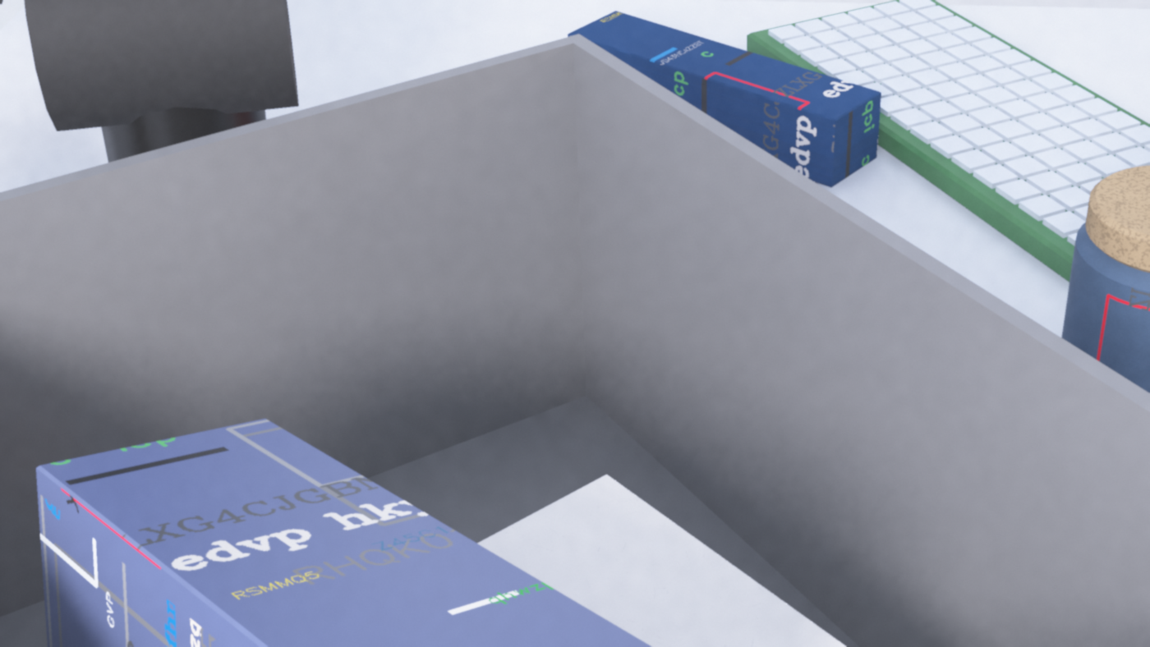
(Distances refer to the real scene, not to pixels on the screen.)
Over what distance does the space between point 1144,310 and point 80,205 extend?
1.245ft

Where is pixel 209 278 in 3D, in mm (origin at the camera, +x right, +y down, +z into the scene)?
(-133, -16, 630)

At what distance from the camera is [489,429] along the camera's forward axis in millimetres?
736

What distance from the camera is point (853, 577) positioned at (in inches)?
23.97

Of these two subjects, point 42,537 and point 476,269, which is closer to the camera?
point 42,537

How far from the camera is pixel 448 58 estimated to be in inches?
42.24

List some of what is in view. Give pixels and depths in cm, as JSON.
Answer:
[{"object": "box", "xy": [753, 95], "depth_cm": 92.4}]

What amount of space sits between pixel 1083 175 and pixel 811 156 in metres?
0.14

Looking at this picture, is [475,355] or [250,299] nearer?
[250,299]

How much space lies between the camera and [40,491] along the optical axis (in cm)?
45.4

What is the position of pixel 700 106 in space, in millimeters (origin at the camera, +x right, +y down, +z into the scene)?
(69, -120, 953)

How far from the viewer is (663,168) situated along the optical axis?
63.7 cm

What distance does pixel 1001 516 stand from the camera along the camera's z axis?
0.52 metres

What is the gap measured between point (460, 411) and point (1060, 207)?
1.089 ft

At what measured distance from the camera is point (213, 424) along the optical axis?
66.0cm

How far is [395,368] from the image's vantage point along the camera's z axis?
0.69 m

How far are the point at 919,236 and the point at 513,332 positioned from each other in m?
0.26

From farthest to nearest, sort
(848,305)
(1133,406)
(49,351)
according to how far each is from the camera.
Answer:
(49,351) → (848,305) → (1133,406)
